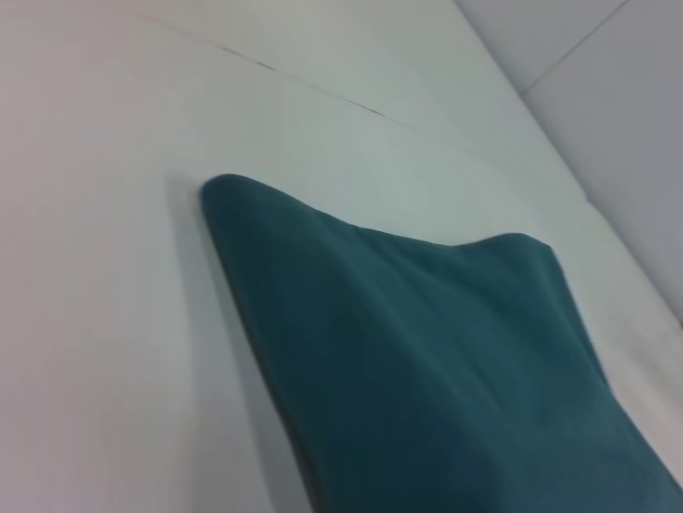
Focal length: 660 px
> Guess how far the spot at x=654, y=26 is from the lens.
A: 82 centimeters
B: 128 centimeters
A: 82 centimeters
> Estimate the distance between the camera and the spot at x=311, y=128.
A: 10 centimeters
B: 26 centimeters
C: 42 centimeters
D: 16 centimeters
C: 42 centimeters
> Quick one: depth of the spot at x=670, y=36?
A: 40 centimeters
B: 81 centimeters
C: 20 centimeters
D: 10 centimeters
B: 81 centimeters
> Could you estimate how far the spot at x=634, y=404 is from the camera?
A: 7 centimeters
B: 26 centimeters
C: 14 centimeters
D: 51 centimeters
D: 51 centimeters
